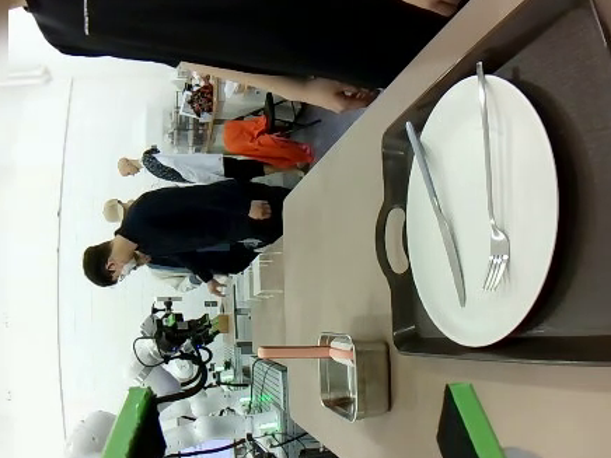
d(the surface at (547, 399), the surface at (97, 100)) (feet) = 14.8
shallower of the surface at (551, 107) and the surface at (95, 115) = surface at (551, 107)
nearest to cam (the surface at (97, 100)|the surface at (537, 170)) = surface at (537, 170)
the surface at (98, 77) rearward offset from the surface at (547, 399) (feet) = 12.5
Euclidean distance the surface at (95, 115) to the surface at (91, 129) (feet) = 0.4
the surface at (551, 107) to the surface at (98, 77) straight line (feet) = 14.8
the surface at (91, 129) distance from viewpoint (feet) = 13.6
